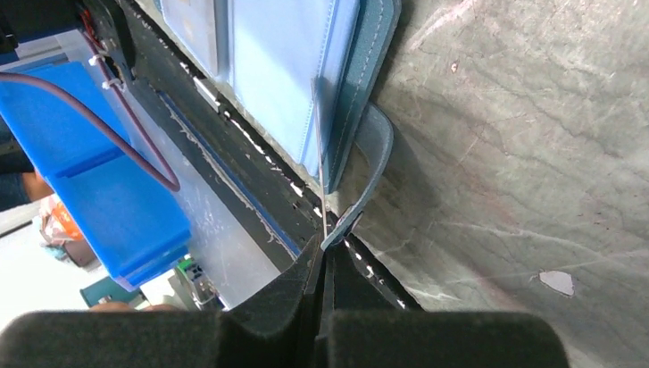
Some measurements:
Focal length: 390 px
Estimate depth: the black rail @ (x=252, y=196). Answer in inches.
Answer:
11.1in
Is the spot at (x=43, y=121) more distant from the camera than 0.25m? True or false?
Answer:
true
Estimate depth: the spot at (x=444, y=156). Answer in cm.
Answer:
12.1cm
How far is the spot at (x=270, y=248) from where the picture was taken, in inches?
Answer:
11.7in
